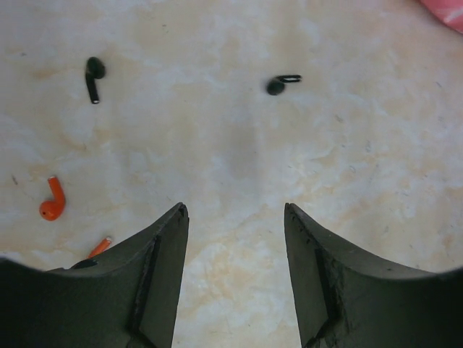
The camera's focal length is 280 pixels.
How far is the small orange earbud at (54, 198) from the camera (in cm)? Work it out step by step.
True size ≈ 2.8 cm
Opposite edges: (48, 219), (59, 183)
Size in the image = √((59 - 48)² + (219 - 183)²) = 38 px
Depth = focal length · true size / size in the image = 280 · 2.8 / 38 = 20.6 cm
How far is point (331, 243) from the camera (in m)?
0.091
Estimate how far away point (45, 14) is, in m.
0.203
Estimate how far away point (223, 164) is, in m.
0.234
